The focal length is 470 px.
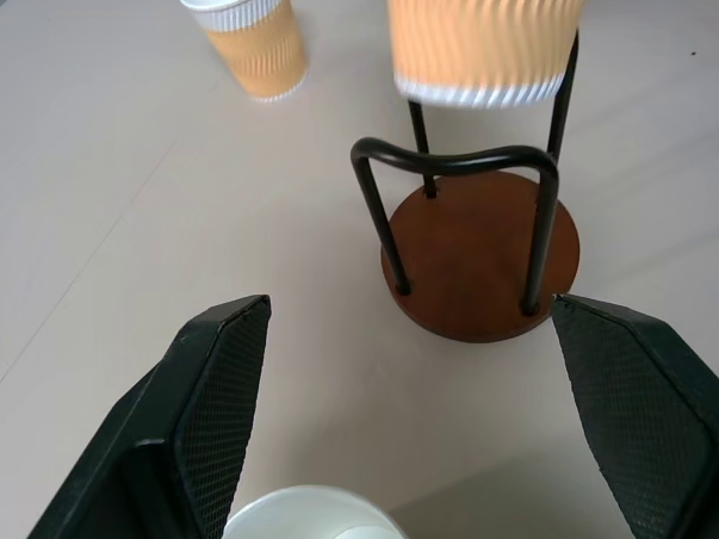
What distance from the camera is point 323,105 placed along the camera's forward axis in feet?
1.135

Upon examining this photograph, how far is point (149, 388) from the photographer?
0.217 ft

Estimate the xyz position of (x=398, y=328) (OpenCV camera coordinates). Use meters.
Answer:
(0.021, 0.031, 0.250)

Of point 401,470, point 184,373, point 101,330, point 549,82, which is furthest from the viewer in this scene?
point 101,330

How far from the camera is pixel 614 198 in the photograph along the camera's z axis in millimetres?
252

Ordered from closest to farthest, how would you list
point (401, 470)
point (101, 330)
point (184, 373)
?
1. point (184, 373)
2. point (401, 470)
3. point (101, 330)

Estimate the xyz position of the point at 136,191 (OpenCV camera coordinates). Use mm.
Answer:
(-167, -59, 352)

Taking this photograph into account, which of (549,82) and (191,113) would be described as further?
(191,113)

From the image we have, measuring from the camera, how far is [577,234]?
241mm

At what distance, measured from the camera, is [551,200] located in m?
0.159

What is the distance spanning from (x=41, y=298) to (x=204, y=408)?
328 millimetres

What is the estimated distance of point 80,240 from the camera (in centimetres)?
34.3

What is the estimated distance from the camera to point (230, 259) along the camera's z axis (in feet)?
0.983

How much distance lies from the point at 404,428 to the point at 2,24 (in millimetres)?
647

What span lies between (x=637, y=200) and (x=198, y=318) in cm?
24.5

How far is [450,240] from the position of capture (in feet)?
0.849

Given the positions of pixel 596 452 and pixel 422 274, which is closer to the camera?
pixel 596 452

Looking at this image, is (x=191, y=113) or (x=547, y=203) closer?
(x=547, y=203)

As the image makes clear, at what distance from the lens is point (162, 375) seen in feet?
0.224

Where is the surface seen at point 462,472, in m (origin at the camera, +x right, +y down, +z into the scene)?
(0.046, 0.092, 0.210)

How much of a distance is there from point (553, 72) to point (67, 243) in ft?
1.127

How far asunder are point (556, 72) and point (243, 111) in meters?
0.275
